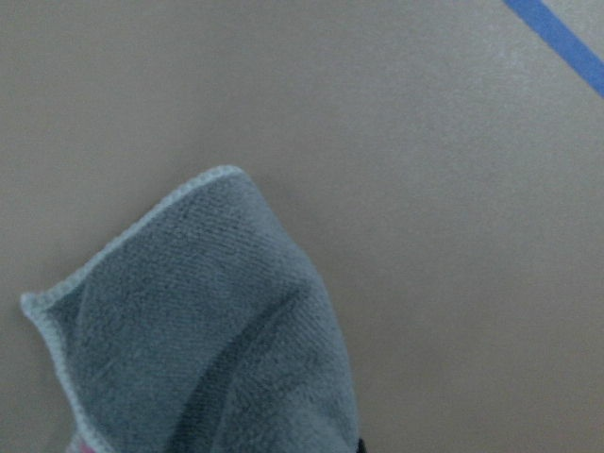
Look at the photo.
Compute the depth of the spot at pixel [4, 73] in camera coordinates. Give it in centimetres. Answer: 15.2 centimetres.
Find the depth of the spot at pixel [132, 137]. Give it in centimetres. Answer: 15.8 centimetres.
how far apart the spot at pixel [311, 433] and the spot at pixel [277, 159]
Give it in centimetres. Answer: 9.5 centimetres.
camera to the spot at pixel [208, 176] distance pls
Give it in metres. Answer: 0.161 metres.
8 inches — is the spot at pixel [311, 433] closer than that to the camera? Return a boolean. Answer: True
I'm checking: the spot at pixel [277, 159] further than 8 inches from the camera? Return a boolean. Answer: False
